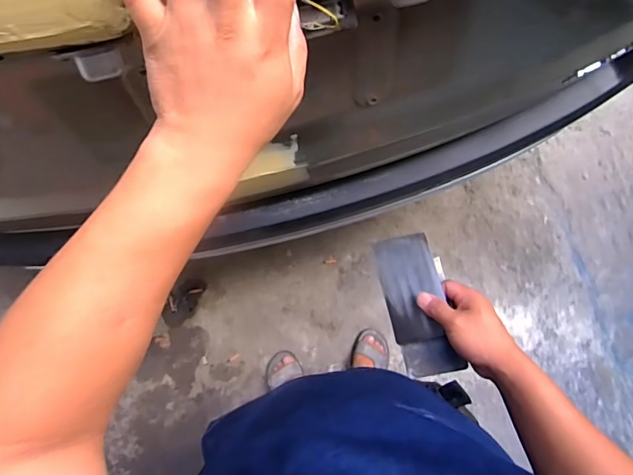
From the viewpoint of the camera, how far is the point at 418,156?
790 mm

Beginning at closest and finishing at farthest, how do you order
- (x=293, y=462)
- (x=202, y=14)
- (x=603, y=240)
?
(x=202, y=14), (x=293, y=462), (x=603, y=240)

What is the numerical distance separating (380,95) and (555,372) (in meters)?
1.239

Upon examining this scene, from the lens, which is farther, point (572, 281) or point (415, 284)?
point (572, 281)

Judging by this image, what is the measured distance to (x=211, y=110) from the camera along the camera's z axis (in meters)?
0.257

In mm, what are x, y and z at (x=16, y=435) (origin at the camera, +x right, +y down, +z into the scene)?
(-163, 108, 256)

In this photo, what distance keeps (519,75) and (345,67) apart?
1.154ft

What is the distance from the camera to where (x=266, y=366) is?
4.666 feet

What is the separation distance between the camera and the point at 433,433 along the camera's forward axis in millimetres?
346

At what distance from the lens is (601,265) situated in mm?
1551

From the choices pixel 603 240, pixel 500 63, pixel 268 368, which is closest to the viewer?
pixel 500 63

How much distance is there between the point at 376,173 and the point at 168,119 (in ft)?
1.841

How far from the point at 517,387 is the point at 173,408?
117.4 centimetres

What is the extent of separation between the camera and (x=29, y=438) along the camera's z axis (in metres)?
0.258

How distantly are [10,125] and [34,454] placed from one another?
4.282ft

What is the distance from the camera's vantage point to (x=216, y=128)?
26.1cm

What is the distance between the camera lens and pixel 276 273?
4.908 ft

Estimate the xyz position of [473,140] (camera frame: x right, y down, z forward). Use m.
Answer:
(0.267, -0.165, 0.798)

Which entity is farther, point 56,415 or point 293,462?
point 293,462

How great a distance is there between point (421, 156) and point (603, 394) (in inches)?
43.26

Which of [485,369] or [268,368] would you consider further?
[268,368]

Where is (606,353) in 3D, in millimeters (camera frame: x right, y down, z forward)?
(885, 354, 1471)

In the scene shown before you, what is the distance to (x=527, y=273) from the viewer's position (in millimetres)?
1506
